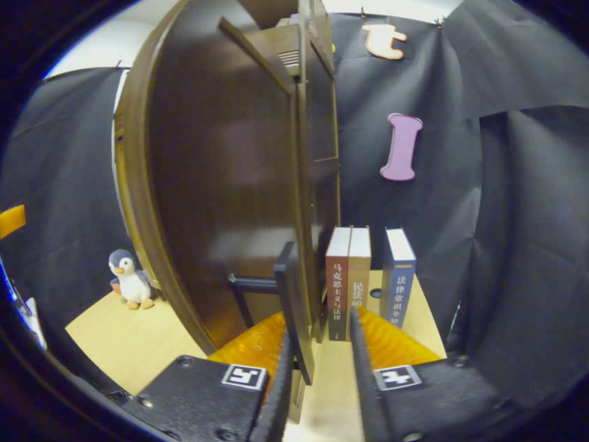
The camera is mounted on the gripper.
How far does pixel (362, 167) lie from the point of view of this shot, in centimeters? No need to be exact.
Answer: 82 centimeters
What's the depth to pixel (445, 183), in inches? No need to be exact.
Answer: 29 inches
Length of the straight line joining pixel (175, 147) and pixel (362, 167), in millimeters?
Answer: 835 millimeters
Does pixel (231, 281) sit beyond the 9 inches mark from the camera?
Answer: no
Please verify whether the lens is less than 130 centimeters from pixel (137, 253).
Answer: yes
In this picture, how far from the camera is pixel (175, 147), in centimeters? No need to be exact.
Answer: 7 centimeters
